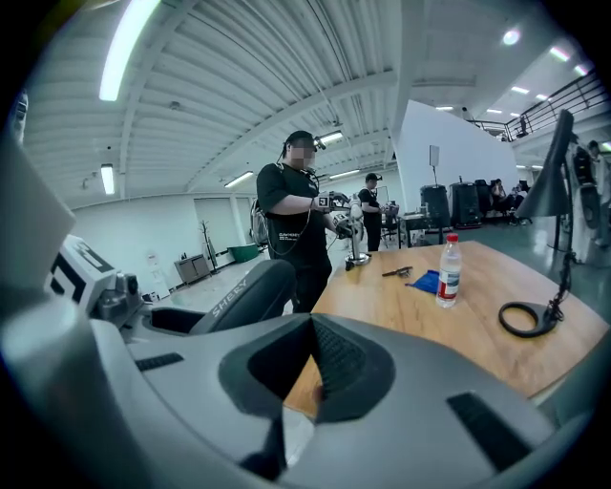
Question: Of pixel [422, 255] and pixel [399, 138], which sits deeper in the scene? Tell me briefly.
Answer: It would be pixel [399, 138].

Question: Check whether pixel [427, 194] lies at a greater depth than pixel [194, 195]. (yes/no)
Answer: No.

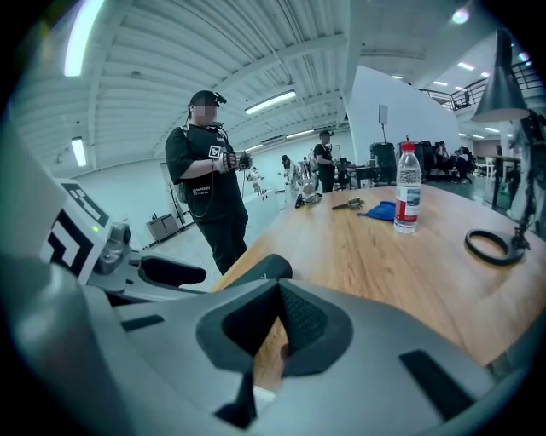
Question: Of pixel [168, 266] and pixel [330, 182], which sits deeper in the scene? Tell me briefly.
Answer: It would be pixel [330, 182].

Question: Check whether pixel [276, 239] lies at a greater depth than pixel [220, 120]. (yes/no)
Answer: No.

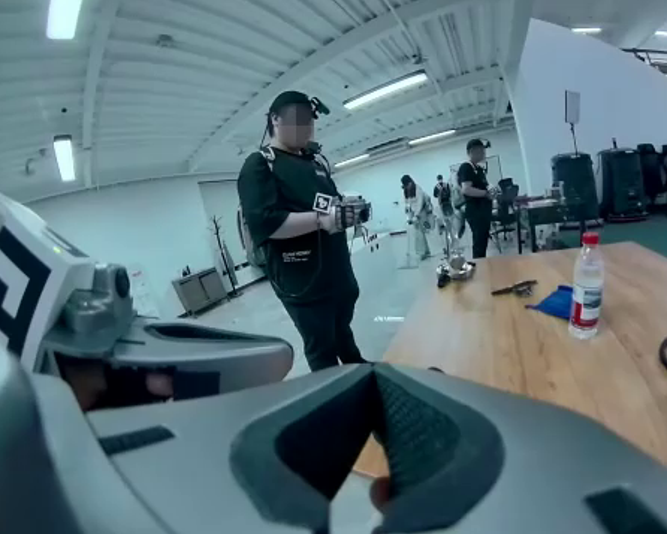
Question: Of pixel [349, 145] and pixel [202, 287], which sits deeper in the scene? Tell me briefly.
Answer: It would be pixel [349, 145].

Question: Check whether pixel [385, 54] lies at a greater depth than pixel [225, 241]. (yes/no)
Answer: No.

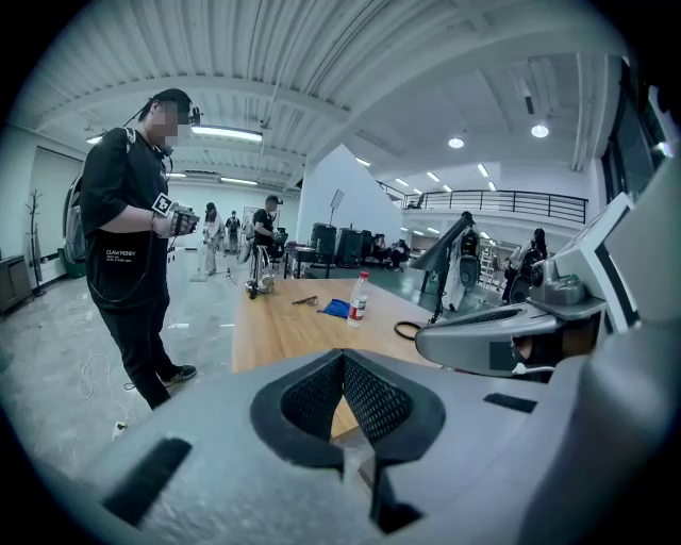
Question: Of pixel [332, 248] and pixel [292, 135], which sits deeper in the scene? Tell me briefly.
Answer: It would be pixel [332, 248].

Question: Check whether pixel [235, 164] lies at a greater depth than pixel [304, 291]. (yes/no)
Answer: Yes.

